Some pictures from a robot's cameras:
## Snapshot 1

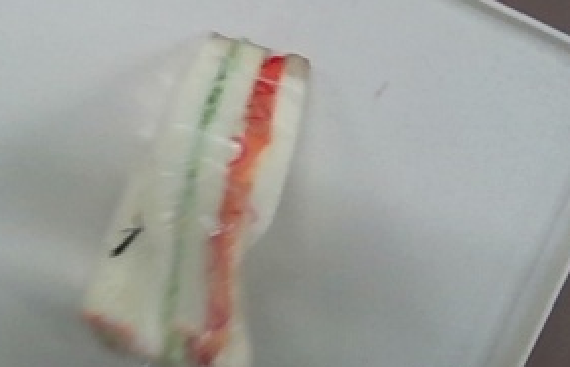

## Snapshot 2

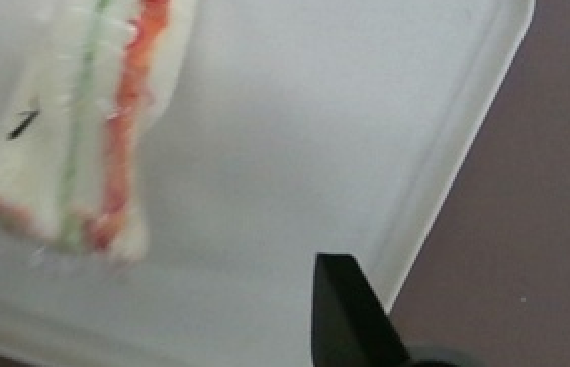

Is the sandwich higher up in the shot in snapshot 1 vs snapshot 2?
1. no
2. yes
1. no
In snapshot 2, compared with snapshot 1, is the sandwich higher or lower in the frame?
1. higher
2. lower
1. higher
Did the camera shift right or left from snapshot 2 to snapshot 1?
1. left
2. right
1. left
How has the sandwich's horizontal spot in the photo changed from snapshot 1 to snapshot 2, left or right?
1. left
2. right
1. left
